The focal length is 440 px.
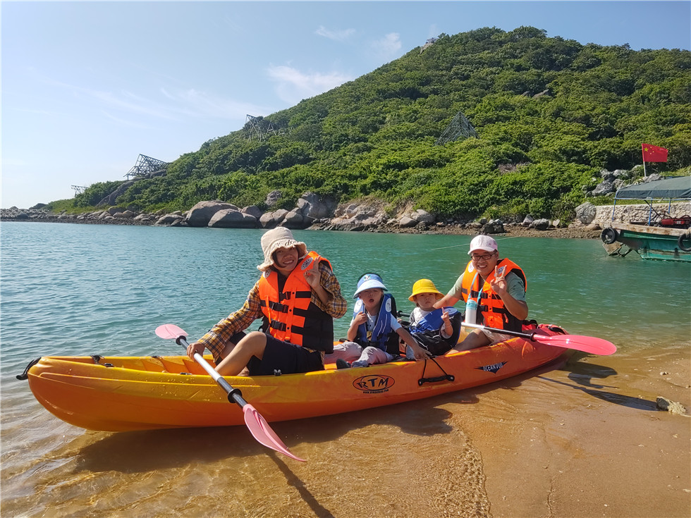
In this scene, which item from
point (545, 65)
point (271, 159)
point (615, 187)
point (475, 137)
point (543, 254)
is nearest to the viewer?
point (543, 254)

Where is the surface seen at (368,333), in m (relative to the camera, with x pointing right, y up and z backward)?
(0.25, -0.81, -4.74)

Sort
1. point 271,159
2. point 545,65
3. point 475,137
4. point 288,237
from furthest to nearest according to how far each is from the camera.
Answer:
point 545,65 → point 271,159 → point 475,137 → point 288,237

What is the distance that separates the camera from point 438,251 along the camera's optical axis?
70.1 ft

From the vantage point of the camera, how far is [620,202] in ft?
94.9

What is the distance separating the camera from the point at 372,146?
192 ft

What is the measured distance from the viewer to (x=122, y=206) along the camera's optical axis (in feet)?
209

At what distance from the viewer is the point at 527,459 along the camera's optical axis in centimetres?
330

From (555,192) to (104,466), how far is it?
119 feet

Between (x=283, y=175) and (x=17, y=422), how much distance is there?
5157 cm

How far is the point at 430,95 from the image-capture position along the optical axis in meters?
72.9

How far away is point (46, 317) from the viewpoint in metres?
8.25

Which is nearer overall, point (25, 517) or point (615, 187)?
point (25, 517)

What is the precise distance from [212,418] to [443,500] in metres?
1.97

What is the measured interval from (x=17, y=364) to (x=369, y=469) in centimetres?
523

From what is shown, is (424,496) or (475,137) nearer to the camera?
(424,496)

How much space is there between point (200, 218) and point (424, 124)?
3341 cm

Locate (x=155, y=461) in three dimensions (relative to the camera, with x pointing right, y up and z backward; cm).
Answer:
(-147, -157, -337)

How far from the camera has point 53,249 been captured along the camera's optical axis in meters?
21.9

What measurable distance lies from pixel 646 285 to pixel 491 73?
72.6m

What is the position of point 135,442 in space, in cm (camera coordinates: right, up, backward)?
(-178, -155, -367)

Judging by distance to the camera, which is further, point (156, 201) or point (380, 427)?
point (156, 201)

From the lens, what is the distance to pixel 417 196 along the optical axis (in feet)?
132
